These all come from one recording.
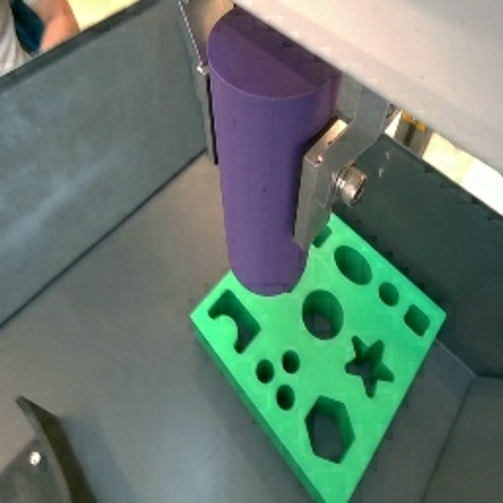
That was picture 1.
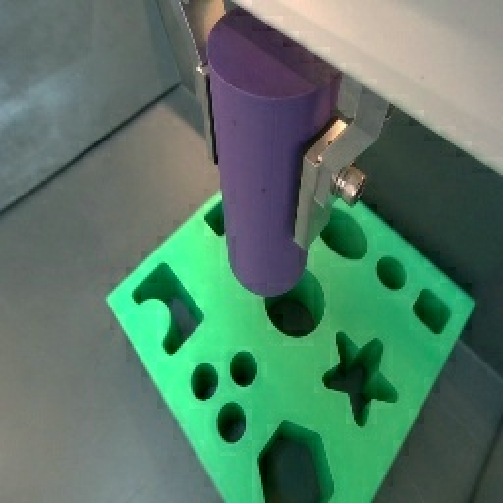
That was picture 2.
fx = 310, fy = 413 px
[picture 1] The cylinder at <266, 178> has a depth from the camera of 124 mm.
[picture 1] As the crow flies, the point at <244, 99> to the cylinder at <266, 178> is 26 mm.
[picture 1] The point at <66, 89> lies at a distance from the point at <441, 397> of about 591 mm.
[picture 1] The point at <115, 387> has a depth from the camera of 394 mm.
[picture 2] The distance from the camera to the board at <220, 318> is 259 mm.
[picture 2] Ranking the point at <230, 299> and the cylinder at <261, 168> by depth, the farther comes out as the point at <230, 299>.
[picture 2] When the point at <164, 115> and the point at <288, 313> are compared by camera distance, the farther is the point at <164, 115>.
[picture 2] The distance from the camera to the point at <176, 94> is 474 mm.
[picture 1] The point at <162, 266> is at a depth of 475 mm.
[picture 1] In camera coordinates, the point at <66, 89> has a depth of 427 mm.
